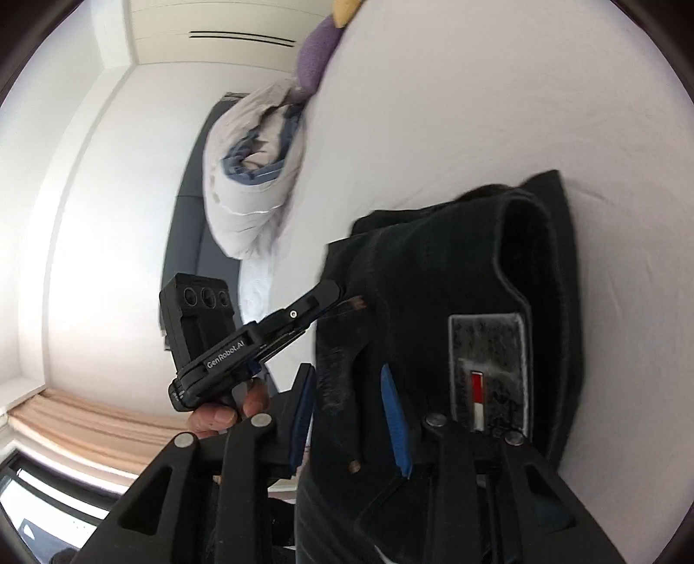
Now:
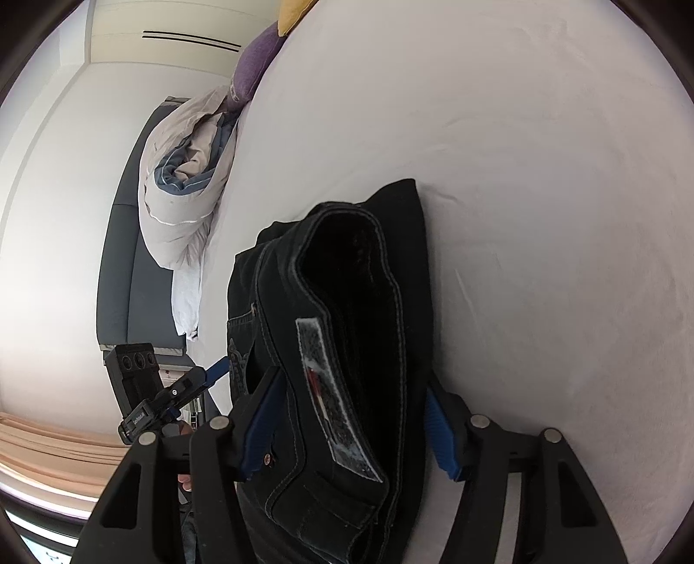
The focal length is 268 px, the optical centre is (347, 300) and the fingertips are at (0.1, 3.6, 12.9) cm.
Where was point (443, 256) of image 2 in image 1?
[591, 258]
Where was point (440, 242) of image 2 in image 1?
[587, 242]
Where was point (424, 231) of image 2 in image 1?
[572, 229]
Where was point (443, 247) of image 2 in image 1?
[590, 249]
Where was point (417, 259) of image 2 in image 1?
[571, 261]
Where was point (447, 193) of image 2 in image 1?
[591, 189]
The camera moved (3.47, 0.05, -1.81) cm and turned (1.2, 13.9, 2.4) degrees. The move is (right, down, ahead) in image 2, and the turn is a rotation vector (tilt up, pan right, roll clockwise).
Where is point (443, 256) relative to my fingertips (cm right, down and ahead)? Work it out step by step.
In image 1: (591, 258)
Lens distortion: too large to triangulate
Estimated depth ≈ 11.1 cm
Right of the camera ≈ 4.2 cm
Down from the camera ≈ -2.0 cm
From the fingertips = (right, down, depth) - fingertips = (4.2, -2.0, 11.1) - (0.1, 3.6, 12.9) = (4.1, -5.6, -1.8) cm
Between the fingers? no
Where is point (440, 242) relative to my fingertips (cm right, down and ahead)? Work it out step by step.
In image 1: (587, 242)
Lens distortion: too large to triangulate
Estimated depth ≈ 11.2 cm
Right of the camera ≈ 4.2 cm
Down from the camera ≈ -2.6 cm
From the fingertips = (right, down, depth) - fingertips = (4.2, -2.6, 11.2) - (0.1, 3.6, 12.9) = (4.1, -6.2, -1.7) cm
Between the fingers? no
